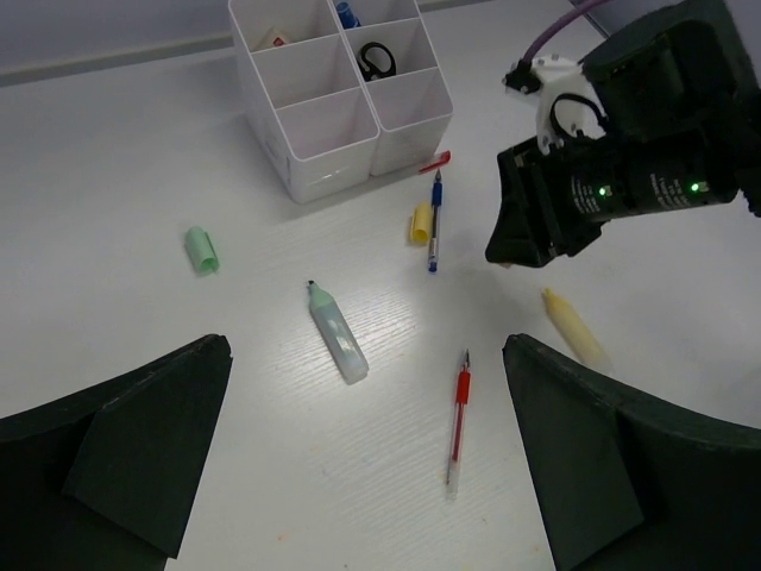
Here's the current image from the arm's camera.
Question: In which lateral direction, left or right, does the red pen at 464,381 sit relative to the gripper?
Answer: right

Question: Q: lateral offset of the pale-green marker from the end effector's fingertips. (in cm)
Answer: left 2.9

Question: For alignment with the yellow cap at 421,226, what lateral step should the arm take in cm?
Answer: right 4.6

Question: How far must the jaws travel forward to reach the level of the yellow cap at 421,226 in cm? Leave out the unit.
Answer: 27.7

